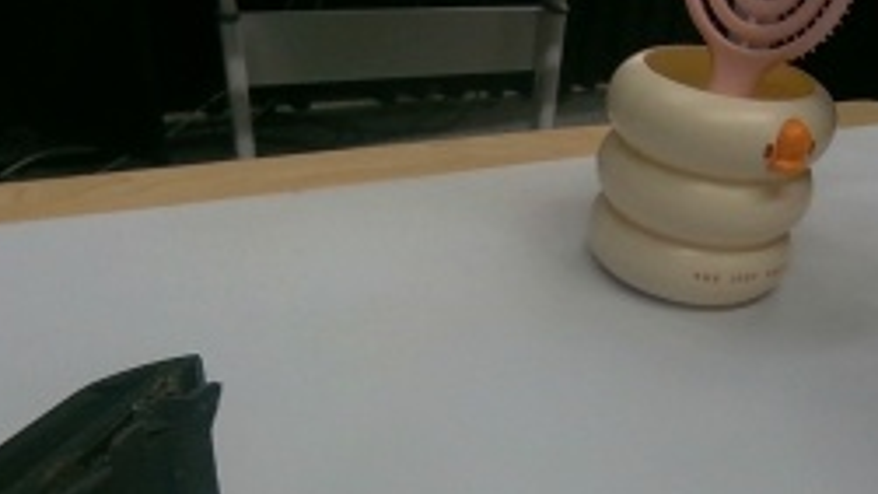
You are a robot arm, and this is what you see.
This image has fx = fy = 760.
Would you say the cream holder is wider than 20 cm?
no
